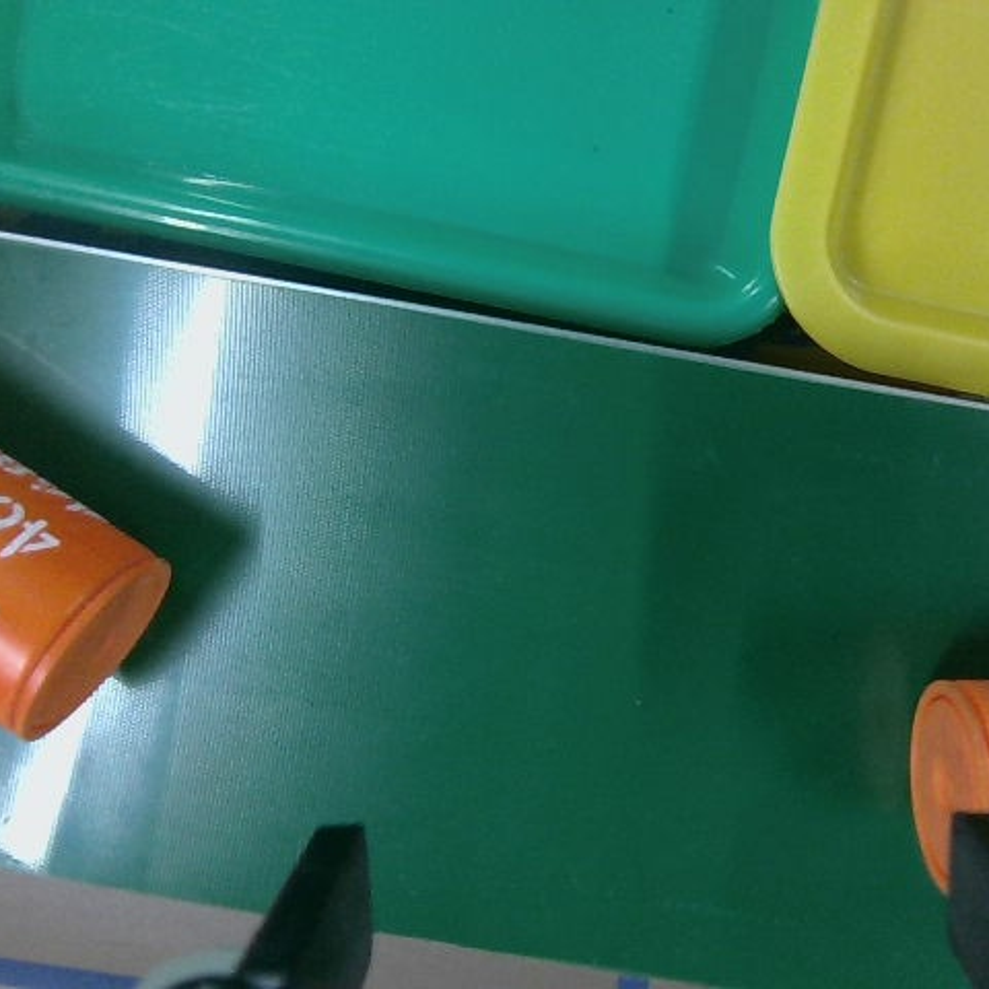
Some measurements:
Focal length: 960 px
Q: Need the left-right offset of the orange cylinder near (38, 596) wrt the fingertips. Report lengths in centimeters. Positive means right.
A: -11.7
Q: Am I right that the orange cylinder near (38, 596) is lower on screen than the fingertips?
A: no
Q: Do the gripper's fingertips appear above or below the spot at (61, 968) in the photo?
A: above
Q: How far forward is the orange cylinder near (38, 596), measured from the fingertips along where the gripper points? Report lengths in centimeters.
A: 2.9
